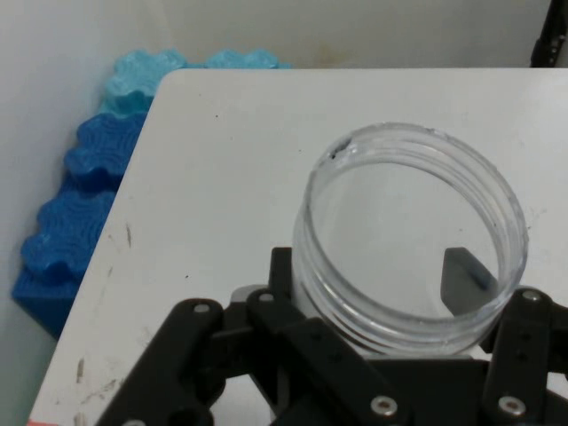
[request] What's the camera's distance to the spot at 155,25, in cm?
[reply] Roughly 106.4 centimetres.
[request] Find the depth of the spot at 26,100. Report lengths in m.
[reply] Roughly 0.702 metres from the viewpoint.
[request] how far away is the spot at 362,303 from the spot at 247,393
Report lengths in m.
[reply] 0.364 metres or so.
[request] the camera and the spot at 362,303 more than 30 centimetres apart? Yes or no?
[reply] no
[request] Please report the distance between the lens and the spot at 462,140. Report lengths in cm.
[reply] Roughly 63.0 centimetres from the viewpoint.
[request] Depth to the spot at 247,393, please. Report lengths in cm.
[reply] Around 47.9 centimetres.
